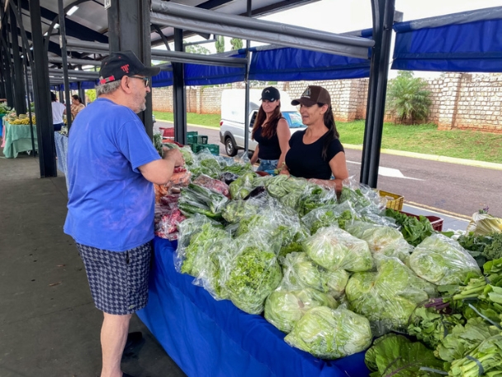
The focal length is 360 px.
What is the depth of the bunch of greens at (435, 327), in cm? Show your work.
Opposite edges: (414, 310), (450, 332)
Real size ~ 14.1 cm
Size in the image = sqrt((450 - 414)**2 + (332 - 310)**2) = 42 px
Depth = focal length * real size / size in the image = 360 * 14.1 / 42 = 120.9 cm
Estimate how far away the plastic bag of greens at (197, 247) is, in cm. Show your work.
Opposite edges: (215, 221), (178, 271)
Real size ~ 33.6 cm
Size in the image = sqrt((215 - 178)**2 + (271 - 221)**2) = 62 px
Depth = focal length * real size / size in the image = 360 * 33.6 / 62 = 195.1 cm
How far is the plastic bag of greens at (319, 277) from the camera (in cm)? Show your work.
Opposite edges: (282, 262), (346, 285)
Real size ~ 28.4 cm
Size in the image = sqrt((346 - 282)**2 + (285 - 262)**2) = 68 px
Depth = focal length * real size / size in the image = 360 * 28.4 / 68 = 150.4 cm
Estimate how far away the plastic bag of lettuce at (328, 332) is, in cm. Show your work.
Opposite edges: (287, 334), (372, 341)
Real size ~ 30.4 cm
Size in the image = sqrt((372 - 287)**2 + (341 - 334)**2) = 85 px
Depth = focal length * real size / size in the image = 360 * 30.4 / 85 = 128.8 cm
